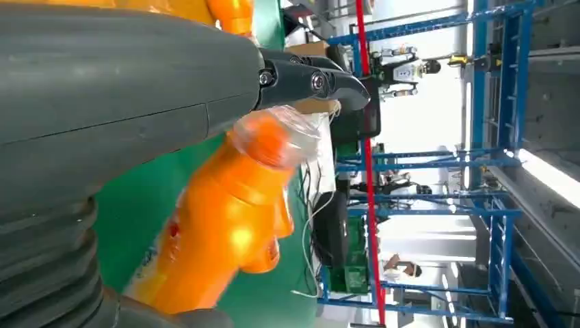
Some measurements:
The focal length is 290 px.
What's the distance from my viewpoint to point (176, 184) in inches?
17 inches
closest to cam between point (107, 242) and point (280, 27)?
point (107, 242)
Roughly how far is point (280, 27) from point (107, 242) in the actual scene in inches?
30 inches
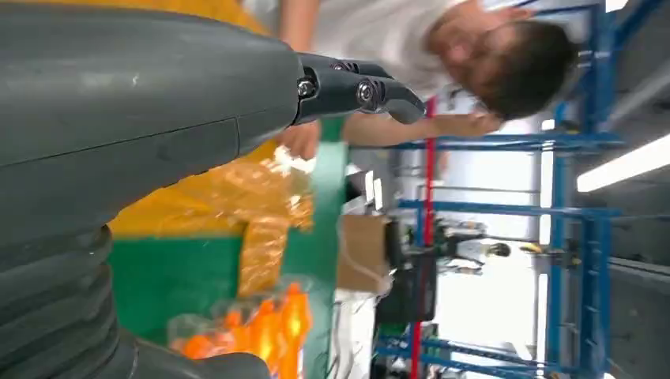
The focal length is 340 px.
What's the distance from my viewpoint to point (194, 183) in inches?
17 inches
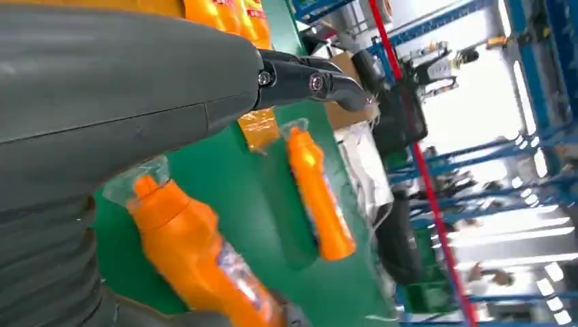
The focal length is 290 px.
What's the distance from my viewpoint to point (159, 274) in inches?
12 inches
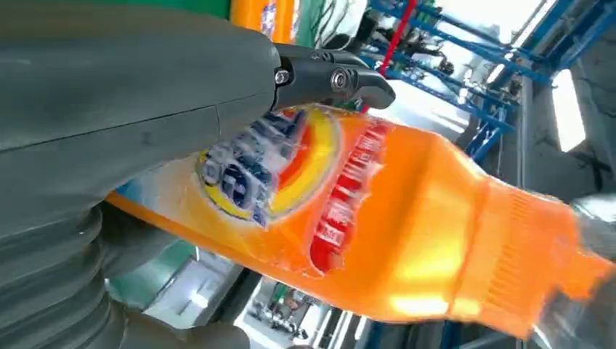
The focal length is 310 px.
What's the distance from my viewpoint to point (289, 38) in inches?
24 inches
